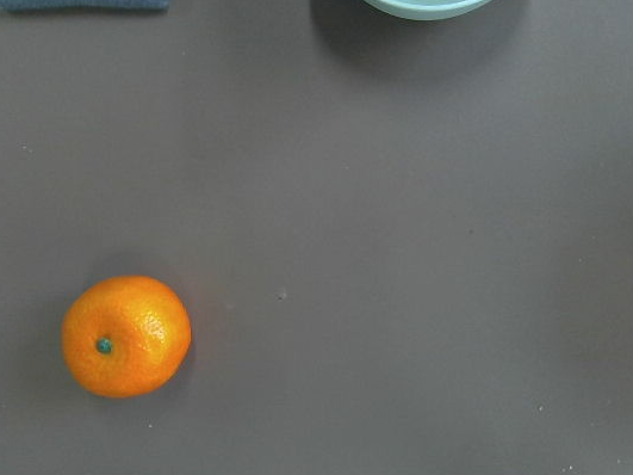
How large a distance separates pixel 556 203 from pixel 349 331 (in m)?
0.149

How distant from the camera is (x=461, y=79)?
13.41 inches

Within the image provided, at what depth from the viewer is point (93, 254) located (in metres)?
0.372

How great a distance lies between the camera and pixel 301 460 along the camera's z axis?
35.1 centimetres

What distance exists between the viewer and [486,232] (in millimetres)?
337

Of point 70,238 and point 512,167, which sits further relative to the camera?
point 70,238

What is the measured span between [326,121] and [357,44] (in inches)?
2.05

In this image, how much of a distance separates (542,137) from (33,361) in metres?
0.361

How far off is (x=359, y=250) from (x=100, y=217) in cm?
17.3

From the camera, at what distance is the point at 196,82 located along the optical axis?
36.3 cm

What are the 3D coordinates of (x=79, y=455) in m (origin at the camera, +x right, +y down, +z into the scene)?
(-0.157, 0.144, 0.371)

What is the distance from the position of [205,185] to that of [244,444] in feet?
0.554

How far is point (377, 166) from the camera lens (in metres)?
0.347

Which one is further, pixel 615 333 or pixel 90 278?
pixel 90 278

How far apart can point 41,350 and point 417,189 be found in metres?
0.272

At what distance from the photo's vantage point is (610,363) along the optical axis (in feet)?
1.071

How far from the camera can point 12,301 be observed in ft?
1.244

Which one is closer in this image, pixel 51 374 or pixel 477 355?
pixel 477 355

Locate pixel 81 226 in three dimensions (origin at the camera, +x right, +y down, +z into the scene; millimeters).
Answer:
(-157, -8, 373)

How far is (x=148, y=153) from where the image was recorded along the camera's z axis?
0.367m

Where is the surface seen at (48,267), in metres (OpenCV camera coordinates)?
(-0.180, 0.020, 0.376)
